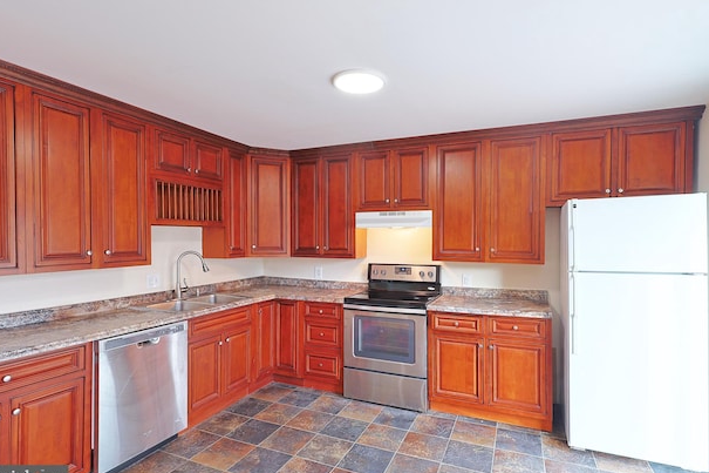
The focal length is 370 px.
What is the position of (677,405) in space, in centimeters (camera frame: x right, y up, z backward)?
(195, -102, -220)

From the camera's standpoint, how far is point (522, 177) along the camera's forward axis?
304cm

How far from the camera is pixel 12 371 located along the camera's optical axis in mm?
1836

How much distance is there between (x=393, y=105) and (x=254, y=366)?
101 inches

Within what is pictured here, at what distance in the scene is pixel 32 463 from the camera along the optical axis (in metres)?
1.91

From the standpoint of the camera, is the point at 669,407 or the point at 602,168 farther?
the point at 602,168

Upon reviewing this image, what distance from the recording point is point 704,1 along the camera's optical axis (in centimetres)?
141

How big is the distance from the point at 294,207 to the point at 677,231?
123 inches

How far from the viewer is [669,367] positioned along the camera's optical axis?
2.22 metres

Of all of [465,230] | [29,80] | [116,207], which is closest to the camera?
[29,80]

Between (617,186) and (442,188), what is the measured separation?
51.4 inches

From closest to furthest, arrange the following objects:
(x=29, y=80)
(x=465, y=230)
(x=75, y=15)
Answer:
(x=75, y=15) → (x=29, y=80) → (x=465, y=230)

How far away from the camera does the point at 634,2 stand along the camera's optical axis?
1431 mm

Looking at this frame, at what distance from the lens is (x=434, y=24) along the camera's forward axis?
5.22ft

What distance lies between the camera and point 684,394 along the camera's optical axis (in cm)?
218

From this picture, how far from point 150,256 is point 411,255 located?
2.27 metres

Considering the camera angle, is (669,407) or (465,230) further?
(465,230)

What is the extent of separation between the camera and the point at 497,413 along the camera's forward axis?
9.49ft

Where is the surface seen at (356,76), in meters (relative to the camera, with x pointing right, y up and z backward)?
(0.01, 0.88, -2.09)

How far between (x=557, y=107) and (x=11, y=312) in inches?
147

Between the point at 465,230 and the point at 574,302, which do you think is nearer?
the point at 574,302

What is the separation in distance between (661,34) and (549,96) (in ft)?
2.47

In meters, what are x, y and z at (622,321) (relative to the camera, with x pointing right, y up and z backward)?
(1.70, -0.53, -2.32)
